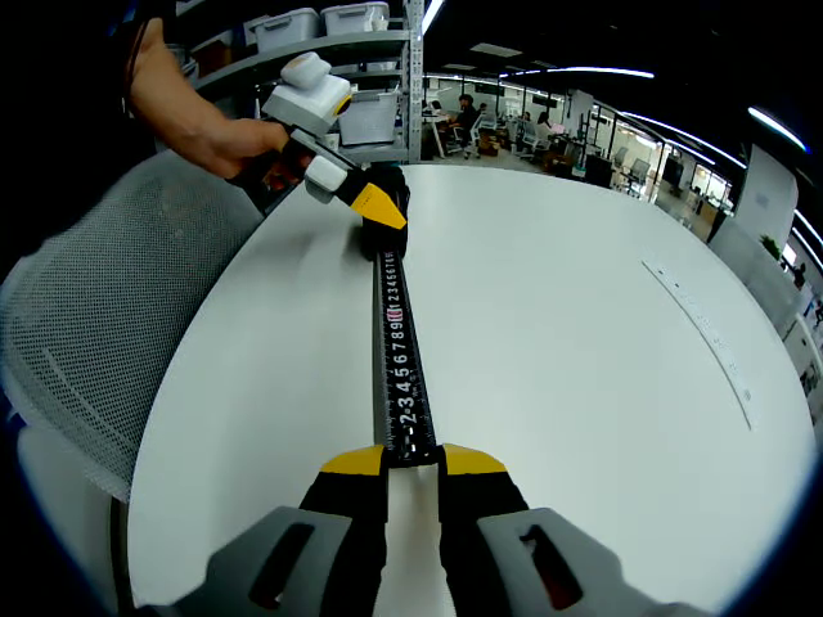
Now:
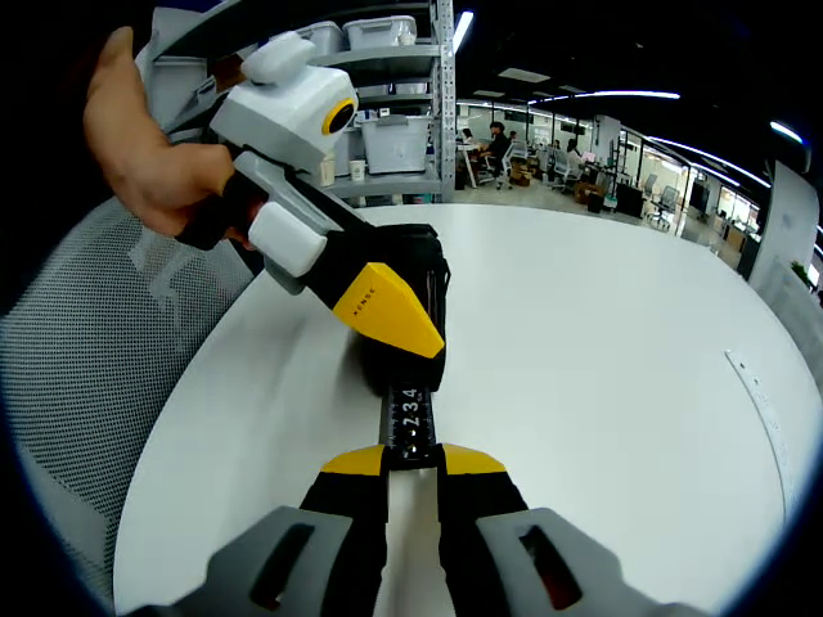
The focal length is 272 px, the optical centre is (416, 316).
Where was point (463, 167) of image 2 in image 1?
[431, 138]
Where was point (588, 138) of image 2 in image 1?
[559, 111]
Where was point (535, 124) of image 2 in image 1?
[506, 96]
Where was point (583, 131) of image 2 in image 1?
[554, 104]
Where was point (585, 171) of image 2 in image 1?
[554, 142]
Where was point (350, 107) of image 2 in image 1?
[349, 100]
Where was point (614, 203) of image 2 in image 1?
[582, 173]
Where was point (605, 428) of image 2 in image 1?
[513, 279]
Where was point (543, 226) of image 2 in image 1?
[488, 180]
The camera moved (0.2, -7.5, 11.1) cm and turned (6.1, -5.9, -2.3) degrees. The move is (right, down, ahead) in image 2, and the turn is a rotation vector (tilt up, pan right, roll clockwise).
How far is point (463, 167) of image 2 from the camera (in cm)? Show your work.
In image 1: (431, 138)
Lens distortion: too large to triangulate
Depth by eye ≈ 375.3 cm
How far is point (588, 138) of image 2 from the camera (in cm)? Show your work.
In image 1: (559, 111)
Lens distortion: too large to triangulate
Depth by eye ≈ 416.2 cm
